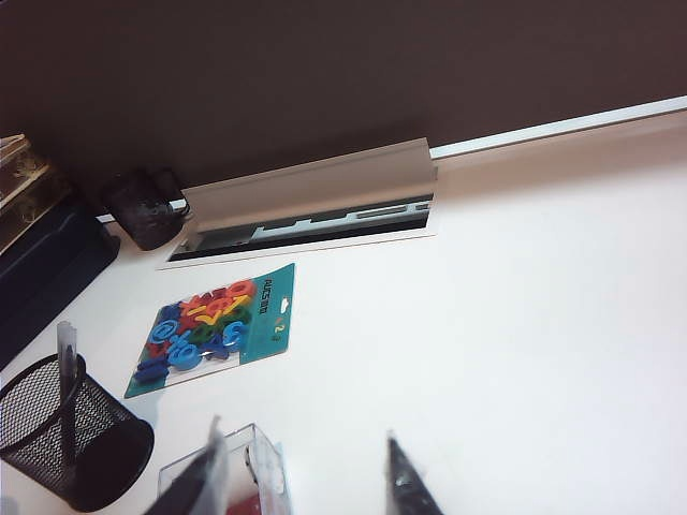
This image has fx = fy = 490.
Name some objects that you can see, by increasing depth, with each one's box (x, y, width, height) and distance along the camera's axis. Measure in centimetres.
1. clear plastic box: [158, 424, 134, 91]; 31.6 cm
2. black mesh pen holder: [0, 355, 154, 157]; 37.1 cm
3. pen: [57, 321, 20, 145]; 37.3 cm
4. pack of colorful numbers: [134, 279, 121, 104]; 50.1 cm
5. black box: [0, 195, 119, 173]; 67.7 cm
6. black mug: [101, 170, 89, 81]; 68.8 cm
7. transparent brown box: [0, 135, 70, 119]; 70.6 cm

